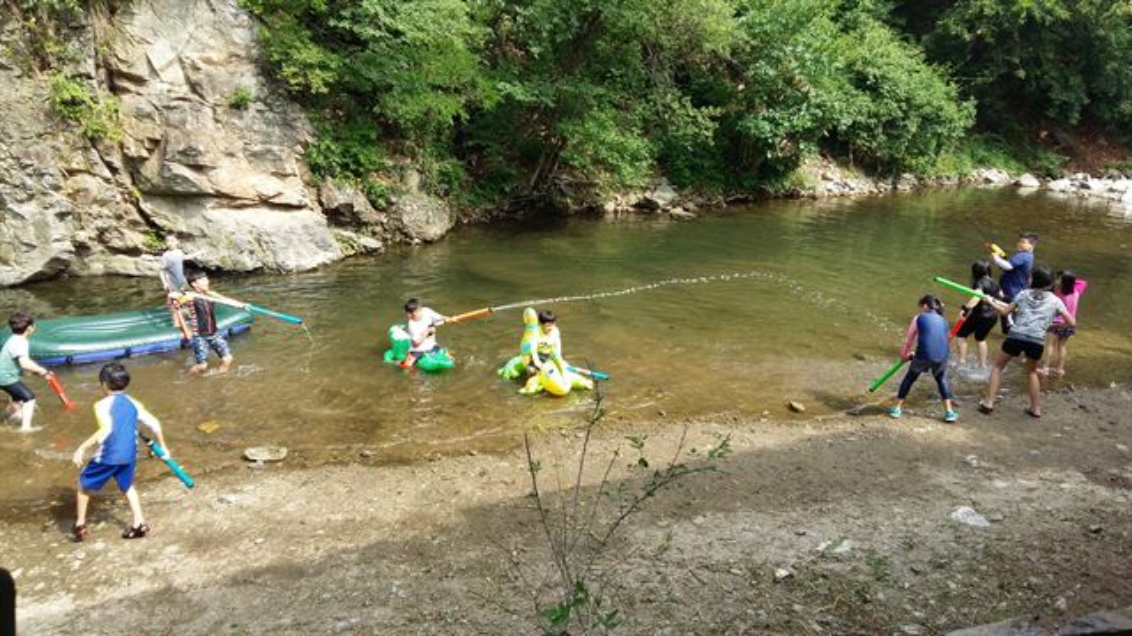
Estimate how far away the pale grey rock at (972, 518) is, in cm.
641.4
